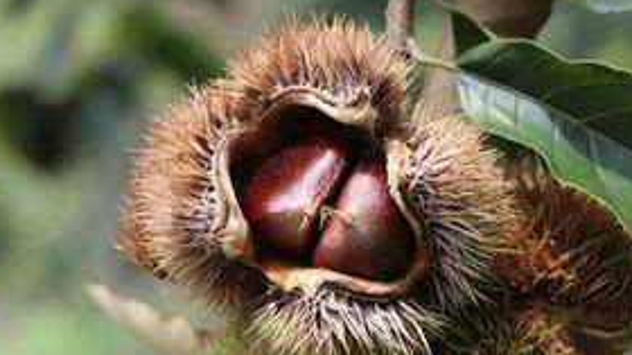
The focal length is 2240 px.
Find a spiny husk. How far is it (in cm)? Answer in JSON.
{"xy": [414, 177], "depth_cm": 47.7}
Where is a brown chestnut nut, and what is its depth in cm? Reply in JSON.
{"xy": [366, 229], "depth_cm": 47.8}
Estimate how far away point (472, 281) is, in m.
0.485
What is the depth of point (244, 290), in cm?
49.8
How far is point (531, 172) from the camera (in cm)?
51.7
